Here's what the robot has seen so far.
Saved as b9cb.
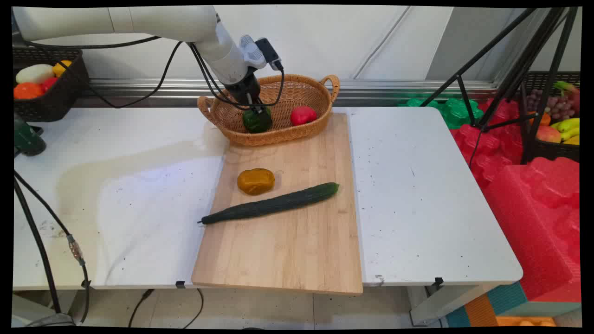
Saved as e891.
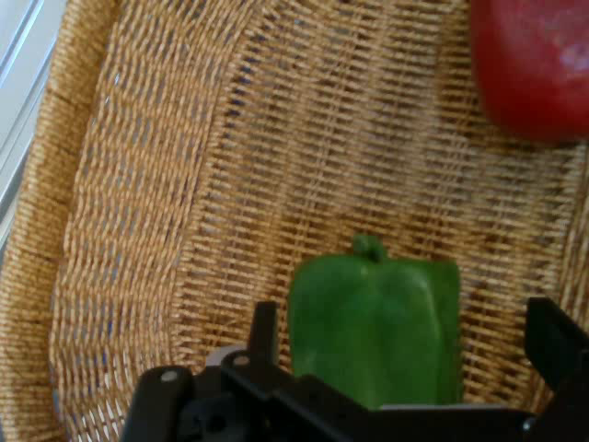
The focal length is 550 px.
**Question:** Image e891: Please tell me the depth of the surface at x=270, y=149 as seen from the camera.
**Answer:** Roughly 285 mm from the viewpoint.

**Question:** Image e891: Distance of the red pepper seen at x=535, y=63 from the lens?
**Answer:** That's 197 mm.

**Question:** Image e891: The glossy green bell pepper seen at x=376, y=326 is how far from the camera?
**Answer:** The glossy green bell pepper seen at x=376, y=326 sits about 203 mm away.

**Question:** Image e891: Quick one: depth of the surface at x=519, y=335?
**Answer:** Somewhere near 244 mm.

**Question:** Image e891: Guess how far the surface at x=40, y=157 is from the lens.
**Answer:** 237 mm, roughly.

